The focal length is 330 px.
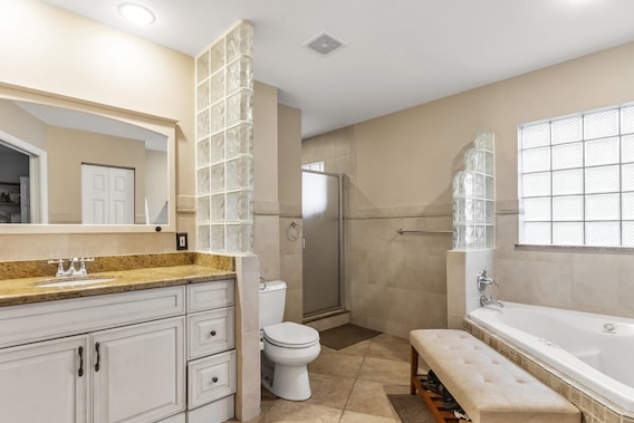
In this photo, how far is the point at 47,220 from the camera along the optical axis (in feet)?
6.19

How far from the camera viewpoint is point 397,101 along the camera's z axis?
329 centimetres

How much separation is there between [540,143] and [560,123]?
0.20m

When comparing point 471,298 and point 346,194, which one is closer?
point 471,298

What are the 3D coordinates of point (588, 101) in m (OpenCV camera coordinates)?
(1.98, -0.80, 2.40)

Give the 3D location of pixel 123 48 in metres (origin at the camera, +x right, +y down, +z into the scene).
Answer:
(-1.26, -1.06, 2.14)

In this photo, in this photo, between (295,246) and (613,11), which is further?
(295,246)

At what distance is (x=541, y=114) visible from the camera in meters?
2.61

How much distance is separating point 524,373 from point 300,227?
219cm

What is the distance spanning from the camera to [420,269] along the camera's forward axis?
3317 mm

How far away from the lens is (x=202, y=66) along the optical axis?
2399 mm

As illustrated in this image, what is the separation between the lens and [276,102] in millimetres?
2942

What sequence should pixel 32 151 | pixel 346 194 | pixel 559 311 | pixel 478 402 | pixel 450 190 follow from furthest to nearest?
pixel 346 194
pixel 450 190
pixel 559 311
pixel 32 151
pixel 478 402

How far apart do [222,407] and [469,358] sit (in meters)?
1.44

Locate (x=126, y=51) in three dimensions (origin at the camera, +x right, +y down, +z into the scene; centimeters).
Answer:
(-124, -104, 215)

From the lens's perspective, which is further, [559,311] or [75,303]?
[559,311]

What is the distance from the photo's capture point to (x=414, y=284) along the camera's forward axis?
336 centimetres

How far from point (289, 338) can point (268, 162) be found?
148 centimetres

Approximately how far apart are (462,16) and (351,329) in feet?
10.1

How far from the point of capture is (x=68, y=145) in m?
1.98

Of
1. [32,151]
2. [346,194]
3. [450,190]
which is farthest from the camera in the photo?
[346,194]

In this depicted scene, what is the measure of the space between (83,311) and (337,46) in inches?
85.1

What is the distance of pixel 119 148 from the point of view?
85.2 inches
